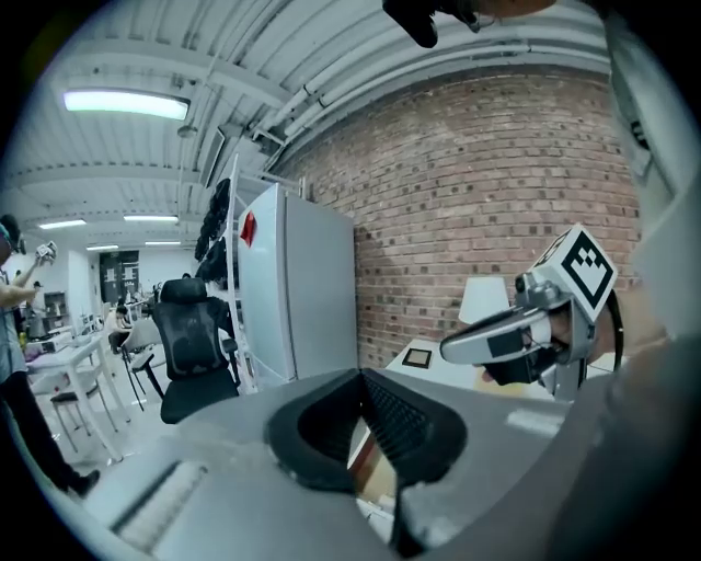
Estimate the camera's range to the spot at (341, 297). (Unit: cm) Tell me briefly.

Looking through the camera, the spot at (341, 297) is about 94.8 centimetres away.

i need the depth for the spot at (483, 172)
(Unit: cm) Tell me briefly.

In camera coordinates, the spot at (483, 172) has a depth of 60.9 centimetres.

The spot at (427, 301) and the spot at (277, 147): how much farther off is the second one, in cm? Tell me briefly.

The spot at (277, 147) sits deeper in the scene than the spot at (427, 301), by 54.8 centimetres.

